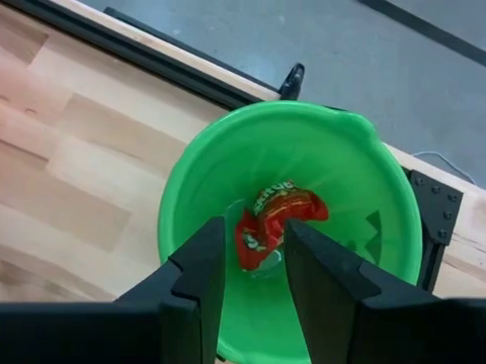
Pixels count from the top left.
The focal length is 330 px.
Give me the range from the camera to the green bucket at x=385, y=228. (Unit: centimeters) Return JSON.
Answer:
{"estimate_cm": 23.9}
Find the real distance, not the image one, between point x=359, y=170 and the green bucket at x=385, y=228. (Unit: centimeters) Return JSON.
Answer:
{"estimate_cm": 4.5}
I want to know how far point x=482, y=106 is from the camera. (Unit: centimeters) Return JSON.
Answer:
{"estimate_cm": 141.9}
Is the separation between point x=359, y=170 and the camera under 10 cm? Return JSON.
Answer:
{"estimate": false}
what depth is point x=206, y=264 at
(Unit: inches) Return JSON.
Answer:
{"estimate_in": 2.9}
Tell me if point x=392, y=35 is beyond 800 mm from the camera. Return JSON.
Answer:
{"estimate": true}
